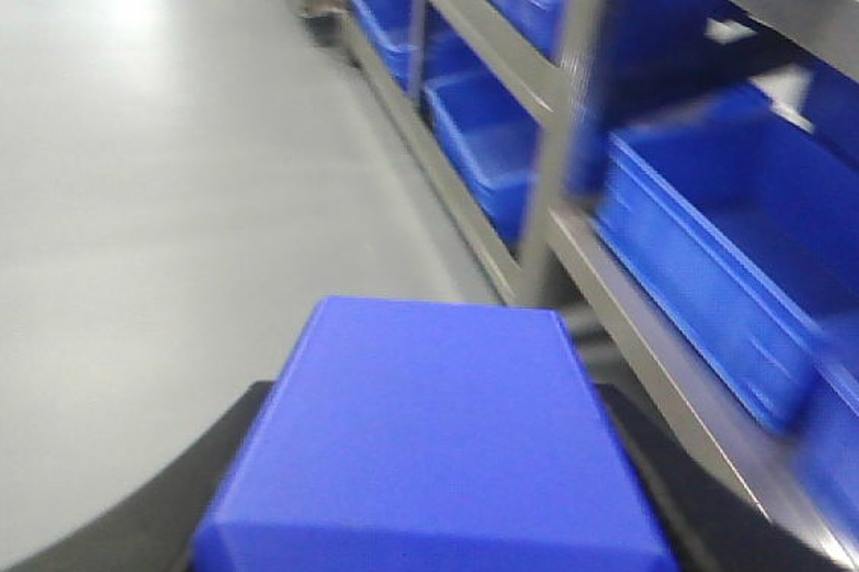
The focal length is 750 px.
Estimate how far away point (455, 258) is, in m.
1.71
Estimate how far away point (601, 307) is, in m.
1.09
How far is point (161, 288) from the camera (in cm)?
156.2
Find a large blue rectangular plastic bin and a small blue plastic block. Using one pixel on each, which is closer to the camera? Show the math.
Large blue rectangular plastic bin: at (750, 233), depth ≈ 120.4 cm
Small blue plastic block: at (431, 483), depth ≈ 8.7 cm
Comparison: 8.7 < 120.4
Answer: small blue plastic block
